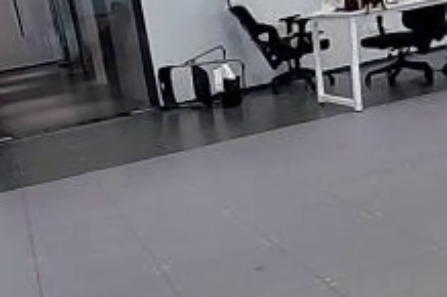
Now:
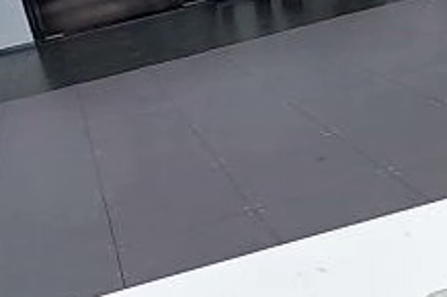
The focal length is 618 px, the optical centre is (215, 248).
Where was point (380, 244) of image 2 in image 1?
out of view
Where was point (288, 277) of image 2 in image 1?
out of view
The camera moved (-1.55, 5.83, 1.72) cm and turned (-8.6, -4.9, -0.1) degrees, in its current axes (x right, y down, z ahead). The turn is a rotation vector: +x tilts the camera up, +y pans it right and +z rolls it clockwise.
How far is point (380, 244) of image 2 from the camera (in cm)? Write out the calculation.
Match in image 1: out of view, so can't triangulate
Depth by eye ≈ 50.0 cm
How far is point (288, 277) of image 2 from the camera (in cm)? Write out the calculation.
Match in image 1: out of view, so can't triangulate
Depth by eye ≈ 47.9 cm
